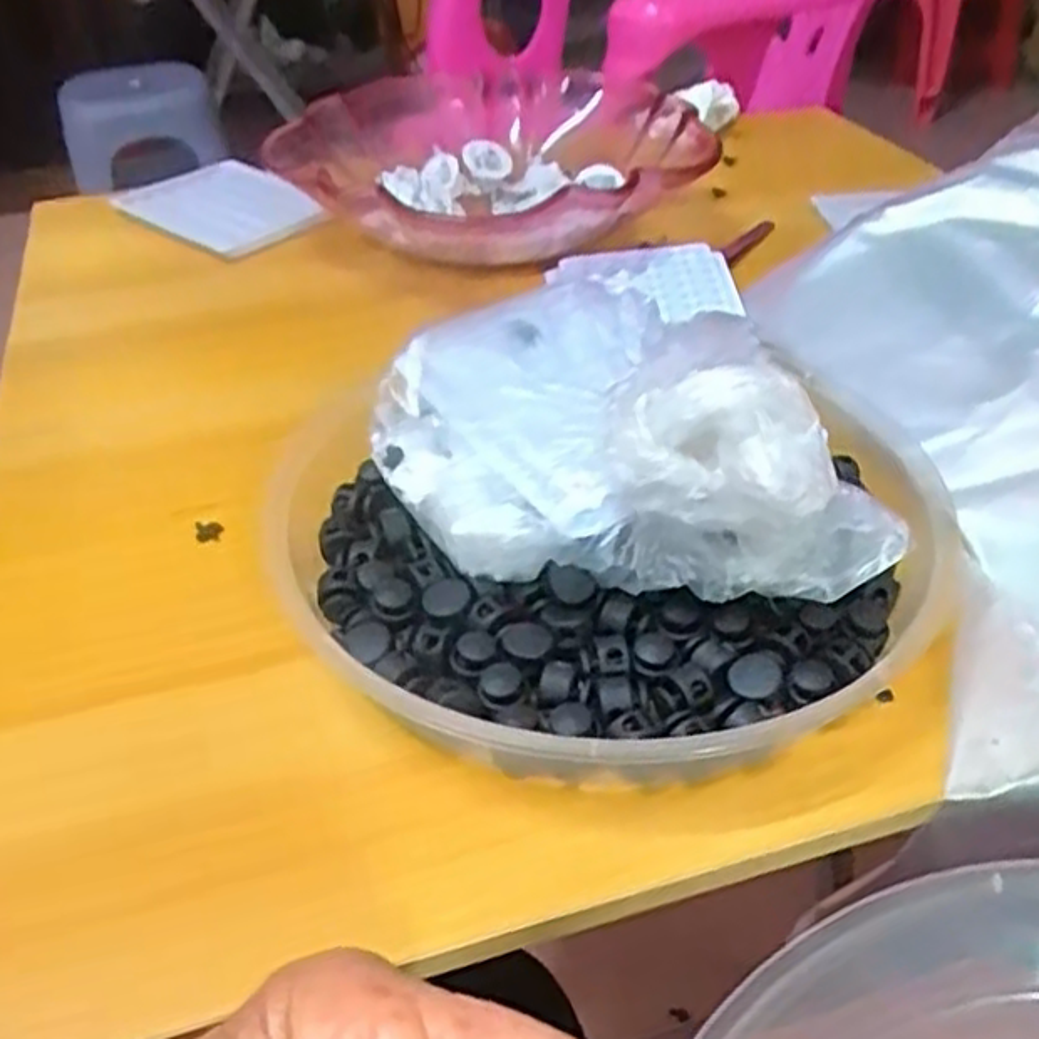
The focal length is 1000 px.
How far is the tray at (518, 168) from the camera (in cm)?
64.2
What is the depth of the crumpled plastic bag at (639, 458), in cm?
34.9
